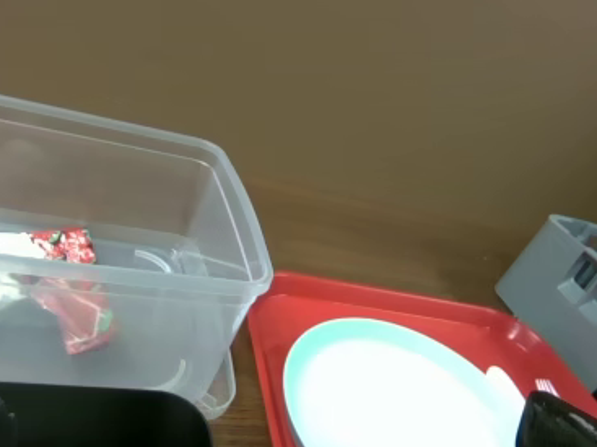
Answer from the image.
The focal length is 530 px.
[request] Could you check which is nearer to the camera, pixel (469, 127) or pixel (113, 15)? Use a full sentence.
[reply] Of pixel (469, 127) and pixel (113, 15), the lower depth value goes to pixel (113, 15).
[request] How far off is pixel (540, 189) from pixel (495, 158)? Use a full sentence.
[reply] Taking depth into account, pixel (495, 158) and pixel (540, 189) are 10.0 centimeters apart.
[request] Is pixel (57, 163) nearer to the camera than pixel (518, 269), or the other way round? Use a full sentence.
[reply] Of pixel (57, 163) and pixel (518, 269), the one nearer the lens is pixel (57, 163).
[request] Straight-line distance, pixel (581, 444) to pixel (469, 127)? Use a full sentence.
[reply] Going straight from pixel (581, 444) to pixel (469, 127) covers 64.3 centimeters.
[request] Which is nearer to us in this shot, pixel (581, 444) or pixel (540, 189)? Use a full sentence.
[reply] Between pixel (581, 444) and pixel (540, 189), the one that comes first in depth is pixel (581, 444).
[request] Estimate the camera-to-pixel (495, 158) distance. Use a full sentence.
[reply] Pixel (495, 158) is at a depth of 71.2 centimeters.
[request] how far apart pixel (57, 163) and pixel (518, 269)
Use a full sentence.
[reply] The estimated distance from pixel (518, 269) to pixel (57, 163) is 47.1 centimeters.
